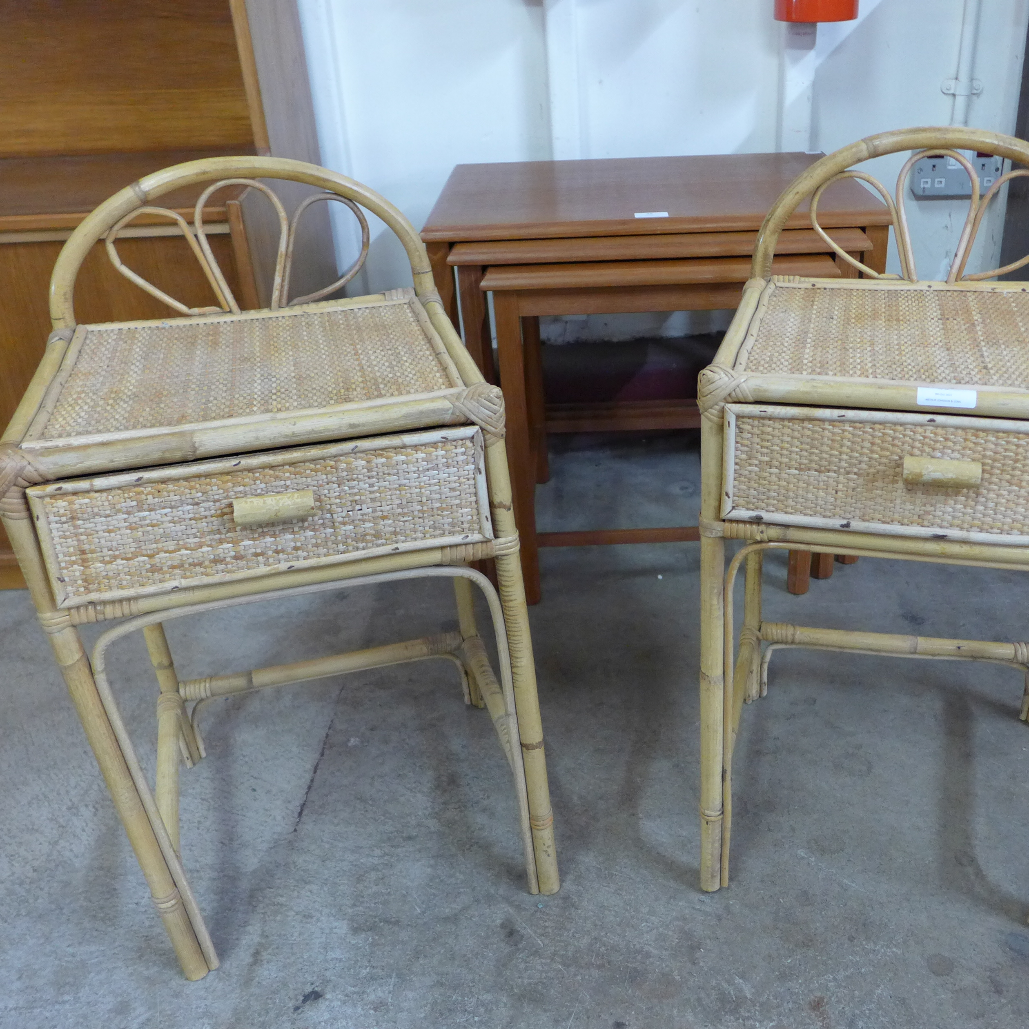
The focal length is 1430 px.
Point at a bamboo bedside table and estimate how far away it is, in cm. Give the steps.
Pixel: (258, 497)
Edge pixels: (184, 164), (215, 966)
Span in pixels = sqrt((215 - 184)**2 + (966 - 164)**2) = 803 px
Actual span ~ 64.8 cm
Depth = focal length * actual span / span in pixels = 1430 * 64.8 / 803 = 115.4 cm
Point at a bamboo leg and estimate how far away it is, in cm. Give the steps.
Pixel: (524, 670)
Edge pixels: (510, 420), (551, 892)
Span in pixels = sqrt((551 - 510)**2 + (892 - 420)**2) = 474 px
Actual span ~ 43.0 cm
Depth = focal length * actual span / span in pixels = 1430 * 43.0 / 474 = 129.7 cm
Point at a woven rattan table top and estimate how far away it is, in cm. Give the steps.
Pixel: (241, 364)
Edge pixels: (44, 398), (435, 340)
Span in pixels = sqrt((435 - 44)**2 + (398 - 340)**2) = 395 px
Actual span ~ 33.8 cm
Depth = focal length * actual span / span in pixels = 1430 * 33.8 / 395 = 122.4 cm
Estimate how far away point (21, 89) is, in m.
1.879
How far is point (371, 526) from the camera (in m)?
1.152
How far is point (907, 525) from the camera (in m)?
1.156
